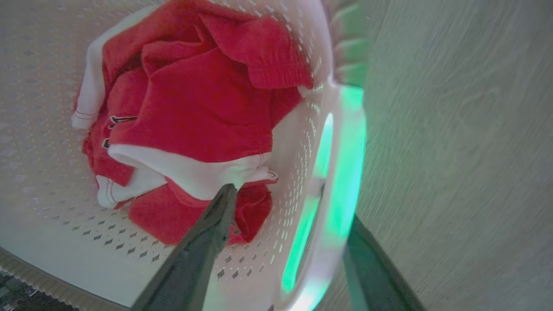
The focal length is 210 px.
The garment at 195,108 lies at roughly 16.3 centimeters from the camera.
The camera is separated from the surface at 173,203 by 19.7 centimeters.
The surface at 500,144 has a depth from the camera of 19.1 centimeters.
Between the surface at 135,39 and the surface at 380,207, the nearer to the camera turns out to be the surface at 135,39.
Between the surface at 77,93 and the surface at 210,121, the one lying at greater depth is the surface at 77,93.
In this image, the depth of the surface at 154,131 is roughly 15.6 centimeters.
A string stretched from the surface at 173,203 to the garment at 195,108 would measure 9.3 centimeters.
